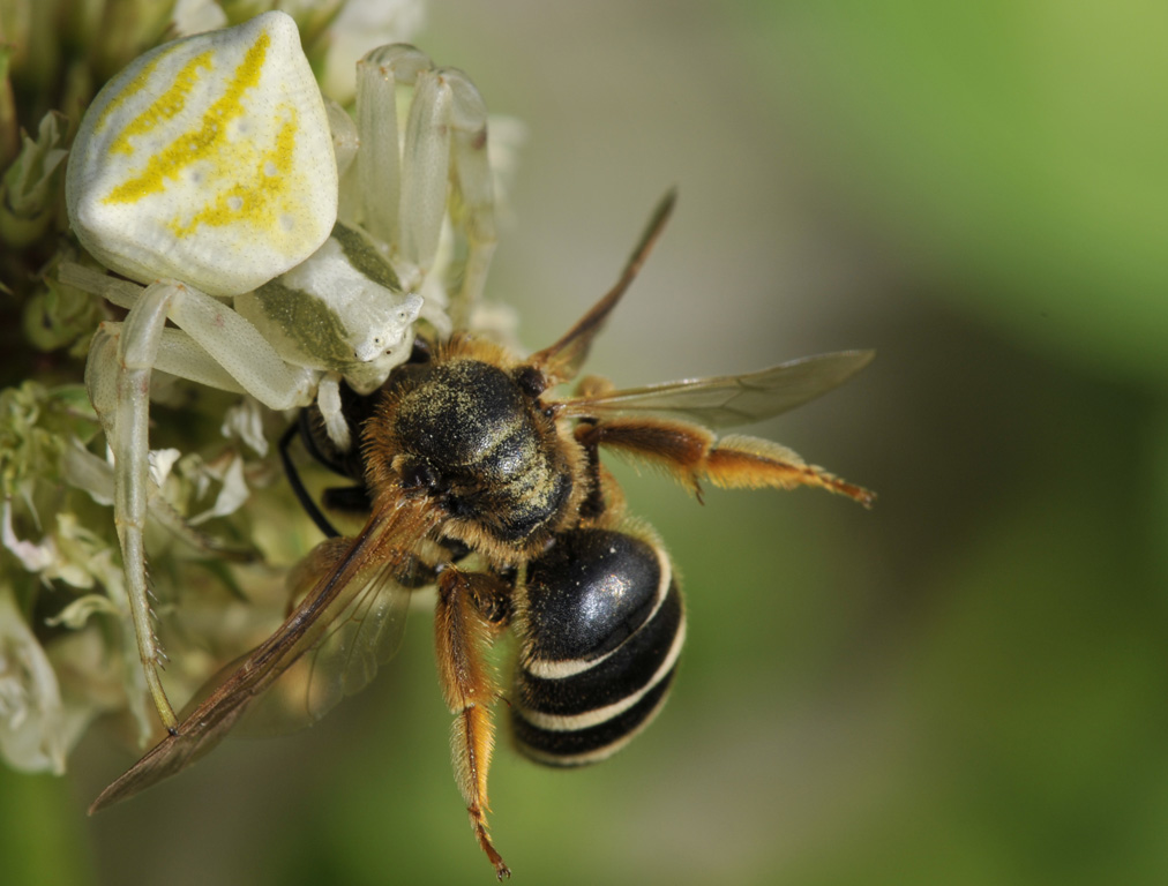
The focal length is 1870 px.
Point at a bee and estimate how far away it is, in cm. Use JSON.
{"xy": [504, 543], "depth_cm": 3.9}
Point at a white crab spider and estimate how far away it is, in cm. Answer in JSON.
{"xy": [267, 233], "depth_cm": 3.9}
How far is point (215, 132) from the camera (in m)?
0.038
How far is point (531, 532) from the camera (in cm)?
3.9
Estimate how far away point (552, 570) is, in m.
0.039
